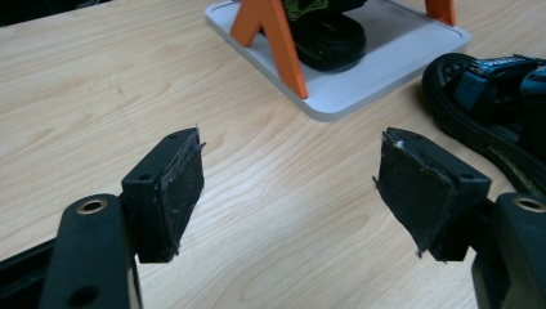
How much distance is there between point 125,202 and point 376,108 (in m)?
0.254

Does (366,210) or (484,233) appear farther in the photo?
(366,210)

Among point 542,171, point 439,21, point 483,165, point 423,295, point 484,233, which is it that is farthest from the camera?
point 439,21

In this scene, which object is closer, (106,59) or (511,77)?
(511,77)

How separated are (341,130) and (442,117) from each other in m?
0.088

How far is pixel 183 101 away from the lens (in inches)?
11.13

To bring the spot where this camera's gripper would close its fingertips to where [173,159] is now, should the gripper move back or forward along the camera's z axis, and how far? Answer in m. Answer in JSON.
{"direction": "back", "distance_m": 0.027}

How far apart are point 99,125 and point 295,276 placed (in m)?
0.224

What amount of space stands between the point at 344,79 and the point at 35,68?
0.348 meters

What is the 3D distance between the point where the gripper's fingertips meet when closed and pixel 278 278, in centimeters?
11.0

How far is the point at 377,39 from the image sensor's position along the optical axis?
33.5 cm

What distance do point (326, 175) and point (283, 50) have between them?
0.394 feet

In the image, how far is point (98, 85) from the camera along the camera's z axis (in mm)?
299

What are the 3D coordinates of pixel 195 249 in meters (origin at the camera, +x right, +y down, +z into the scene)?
(-0.053, 0.064, 0.190)

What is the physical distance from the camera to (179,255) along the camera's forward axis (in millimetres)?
188

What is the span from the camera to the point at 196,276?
180mm

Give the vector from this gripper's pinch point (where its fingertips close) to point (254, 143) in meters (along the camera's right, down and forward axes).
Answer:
(-0.021, -0.005, 0.141)

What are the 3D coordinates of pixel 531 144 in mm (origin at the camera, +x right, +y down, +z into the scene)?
(188, -7, 202)

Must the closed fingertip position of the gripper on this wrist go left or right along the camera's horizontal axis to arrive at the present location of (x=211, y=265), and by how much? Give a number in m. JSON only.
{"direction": "left", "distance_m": 0.045}

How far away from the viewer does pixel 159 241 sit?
0.075 m

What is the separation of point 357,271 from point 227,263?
0.280 ft

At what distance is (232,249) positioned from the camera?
7.50 inches

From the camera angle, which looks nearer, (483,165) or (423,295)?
(423,295)

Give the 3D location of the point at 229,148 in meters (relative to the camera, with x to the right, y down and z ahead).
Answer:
(-0.038, -0.005, 0.245)

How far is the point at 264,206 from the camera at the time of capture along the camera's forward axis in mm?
210

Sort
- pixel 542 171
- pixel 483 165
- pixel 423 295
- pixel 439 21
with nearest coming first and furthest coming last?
pixel 423 295, pixel 542 171, pixel 483 165, pixel 439 21

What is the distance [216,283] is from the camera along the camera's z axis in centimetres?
17.7
